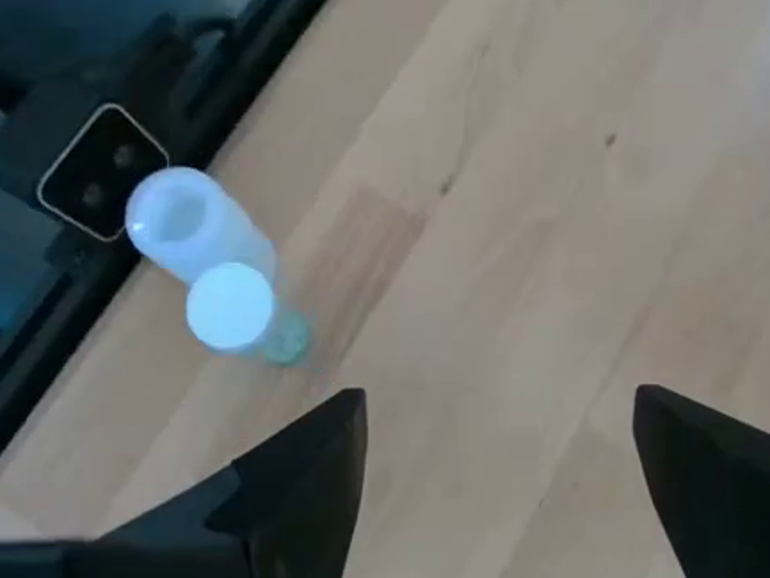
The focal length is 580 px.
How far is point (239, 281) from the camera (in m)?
0.17
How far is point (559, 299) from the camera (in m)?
0.24
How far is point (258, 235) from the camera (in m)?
0.22
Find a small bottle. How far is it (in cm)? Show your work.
Location: (246, 324)
Opposite edges: (241, 355), (257, 271)
Size in pixels = √((257 - 241)² + (355 - 271)²) = 86 px
Actual size ≈ 2.6 cm
Distance = focal length · actual size / size in pixels = 580 · 2.6 / 86 = 17.5 cm
